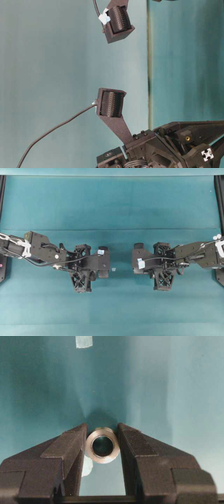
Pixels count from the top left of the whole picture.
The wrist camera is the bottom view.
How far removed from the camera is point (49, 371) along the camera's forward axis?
0.482 feet

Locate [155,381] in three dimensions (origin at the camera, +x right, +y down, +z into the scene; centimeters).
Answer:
(2.9, -2.6, 15.2)

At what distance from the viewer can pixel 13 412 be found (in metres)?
0.151

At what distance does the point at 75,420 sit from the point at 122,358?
0.052 metres

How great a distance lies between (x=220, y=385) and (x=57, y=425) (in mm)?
115

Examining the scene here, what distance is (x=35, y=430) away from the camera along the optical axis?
0.154 m

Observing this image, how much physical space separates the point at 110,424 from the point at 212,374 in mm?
77

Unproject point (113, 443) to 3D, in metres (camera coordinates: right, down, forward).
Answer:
(0.001, 0.016, 0.156)

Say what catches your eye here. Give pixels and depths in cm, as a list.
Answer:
- washer (93,447): 15.1 cm

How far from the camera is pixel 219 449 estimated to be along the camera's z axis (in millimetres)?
164

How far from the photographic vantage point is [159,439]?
160 mm

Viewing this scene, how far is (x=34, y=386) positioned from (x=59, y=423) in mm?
30

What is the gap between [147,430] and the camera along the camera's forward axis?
15.8 cm

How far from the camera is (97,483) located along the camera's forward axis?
6.43 inches

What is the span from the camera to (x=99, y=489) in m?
0.164
